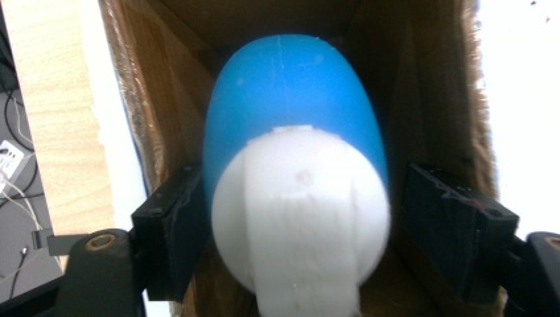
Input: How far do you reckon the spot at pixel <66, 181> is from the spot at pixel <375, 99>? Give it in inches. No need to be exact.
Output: 12in
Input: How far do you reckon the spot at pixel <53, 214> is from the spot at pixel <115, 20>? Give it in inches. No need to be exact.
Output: 11in
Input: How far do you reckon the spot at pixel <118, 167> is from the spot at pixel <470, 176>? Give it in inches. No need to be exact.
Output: 11in
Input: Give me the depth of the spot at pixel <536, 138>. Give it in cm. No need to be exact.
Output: 23cm
